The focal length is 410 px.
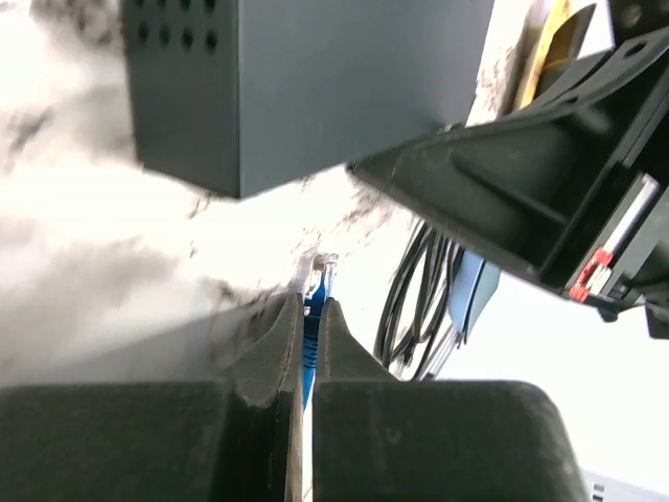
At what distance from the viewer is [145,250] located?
0.283 feet

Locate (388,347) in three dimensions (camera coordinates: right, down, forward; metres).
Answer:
(0.035, 0.062, 0.278)

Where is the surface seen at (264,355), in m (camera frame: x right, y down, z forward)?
(-0.016, 0.022, 0.092)

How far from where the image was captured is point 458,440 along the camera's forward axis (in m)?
0.031

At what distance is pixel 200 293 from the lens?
0.106 metres

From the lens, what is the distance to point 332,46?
0.077m

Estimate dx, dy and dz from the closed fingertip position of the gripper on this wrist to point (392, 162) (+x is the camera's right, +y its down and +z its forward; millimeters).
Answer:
(27, -53, 1)

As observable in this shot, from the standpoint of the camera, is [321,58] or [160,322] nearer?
[321,58]

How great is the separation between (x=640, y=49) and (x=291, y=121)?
15.5 cm

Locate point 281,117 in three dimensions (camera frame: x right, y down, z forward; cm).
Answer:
(-1.0, -2.4, 7.1)

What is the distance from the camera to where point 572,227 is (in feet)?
0.490

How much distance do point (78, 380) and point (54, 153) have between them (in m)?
0.045

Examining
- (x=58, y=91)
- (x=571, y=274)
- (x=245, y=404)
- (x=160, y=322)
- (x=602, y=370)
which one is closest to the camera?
(x=245, y=404)

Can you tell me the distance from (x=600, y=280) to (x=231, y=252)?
0.127 metres

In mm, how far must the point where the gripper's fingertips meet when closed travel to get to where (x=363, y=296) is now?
75

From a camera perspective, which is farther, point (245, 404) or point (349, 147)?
point (349, 147)

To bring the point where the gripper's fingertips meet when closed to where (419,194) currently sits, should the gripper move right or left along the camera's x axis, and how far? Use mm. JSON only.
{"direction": "right", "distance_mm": 37}

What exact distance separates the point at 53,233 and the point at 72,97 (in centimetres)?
2.3

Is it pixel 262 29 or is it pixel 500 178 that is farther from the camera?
pixel 500 178

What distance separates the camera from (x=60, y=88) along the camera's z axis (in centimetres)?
6.3

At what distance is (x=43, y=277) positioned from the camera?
0.069 metres

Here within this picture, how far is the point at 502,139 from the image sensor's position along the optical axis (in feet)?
0.506

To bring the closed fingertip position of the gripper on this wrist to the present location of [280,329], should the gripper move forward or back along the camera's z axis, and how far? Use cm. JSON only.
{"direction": "back", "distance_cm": 3.9}

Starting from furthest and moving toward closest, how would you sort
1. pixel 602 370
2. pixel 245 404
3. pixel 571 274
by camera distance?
pixel 602 370
pixel 571 274
pixel 245 404

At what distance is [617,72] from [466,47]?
2.15 inches

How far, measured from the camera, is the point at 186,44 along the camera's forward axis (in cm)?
6.2
